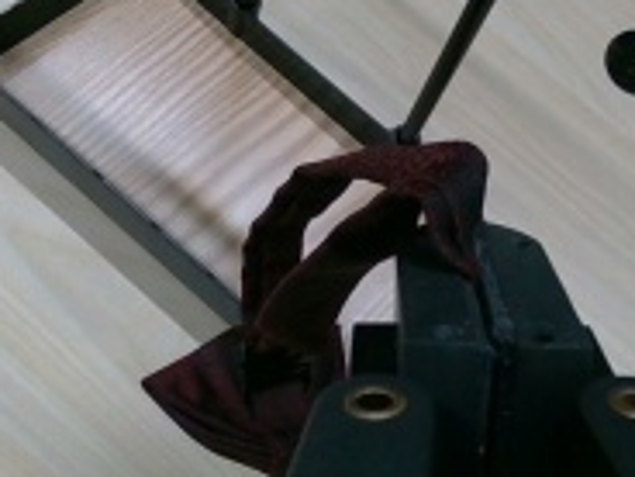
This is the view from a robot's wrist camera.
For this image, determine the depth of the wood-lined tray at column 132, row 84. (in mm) ~320 mm
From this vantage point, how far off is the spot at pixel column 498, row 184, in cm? ~34.7 cm
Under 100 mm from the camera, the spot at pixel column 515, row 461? yep
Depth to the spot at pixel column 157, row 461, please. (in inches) ~10.7 in
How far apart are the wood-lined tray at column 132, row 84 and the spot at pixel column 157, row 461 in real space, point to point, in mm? ~152 mm
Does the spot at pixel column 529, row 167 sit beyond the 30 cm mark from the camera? yep
